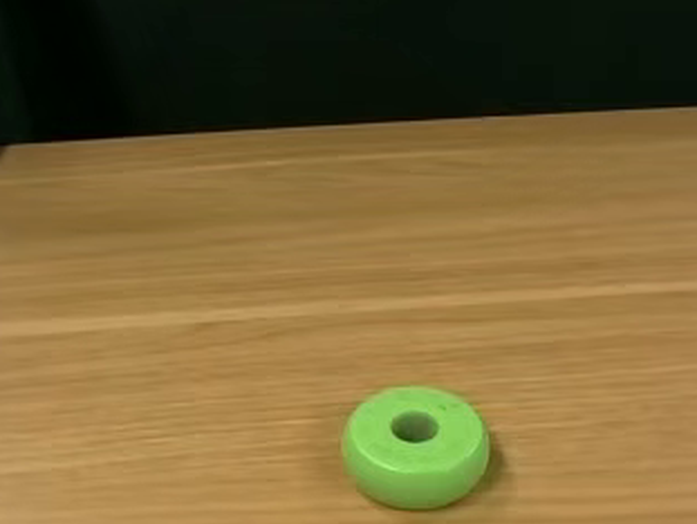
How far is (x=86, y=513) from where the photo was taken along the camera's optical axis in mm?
302

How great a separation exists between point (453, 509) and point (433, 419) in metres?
0.033

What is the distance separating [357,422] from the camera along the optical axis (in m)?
0.314

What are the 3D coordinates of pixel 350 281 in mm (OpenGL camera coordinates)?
(1, -10, -441)

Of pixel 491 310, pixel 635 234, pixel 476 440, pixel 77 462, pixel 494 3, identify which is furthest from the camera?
pixel 494 3

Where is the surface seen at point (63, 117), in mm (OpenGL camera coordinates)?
(-237, 119, -736)

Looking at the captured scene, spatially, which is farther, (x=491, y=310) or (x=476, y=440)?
(x=491, y=310)

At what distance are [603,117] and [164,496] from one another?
43.6 cm

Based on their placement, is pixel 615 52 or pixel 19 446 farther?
pixel 615 52

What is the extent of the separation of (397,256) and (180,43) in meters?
0.343

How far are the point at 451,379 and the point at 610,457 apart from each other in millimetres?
75

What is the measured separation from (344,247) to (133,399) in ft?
0.506

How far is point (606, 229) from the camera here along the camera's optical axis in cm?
48.0

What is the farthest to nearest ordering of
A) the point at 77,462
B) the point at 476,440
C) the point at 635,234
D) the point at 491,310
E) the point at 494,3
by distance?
the point at 494,3
the point at 635,234
the point at 491,310
the point at 77,462
the point at 476,440

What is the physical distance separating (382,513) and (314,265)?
0.585ft

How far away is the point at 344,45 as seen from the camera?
0.718 meters

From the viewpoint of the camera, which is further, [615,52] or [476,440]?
[615,52]

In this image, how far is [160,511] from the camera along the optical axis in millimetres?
303

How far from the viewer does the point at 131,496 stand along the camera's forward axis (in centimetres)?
31.0

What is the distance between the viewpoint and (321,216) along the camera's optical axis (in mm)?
502

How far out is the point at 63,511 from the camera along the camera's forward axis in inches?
11.96

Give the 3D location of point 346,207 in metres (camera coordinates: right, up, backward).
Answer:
(-0.002, 0.031, -0.513)

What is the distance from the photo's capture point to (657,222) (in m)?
0.487
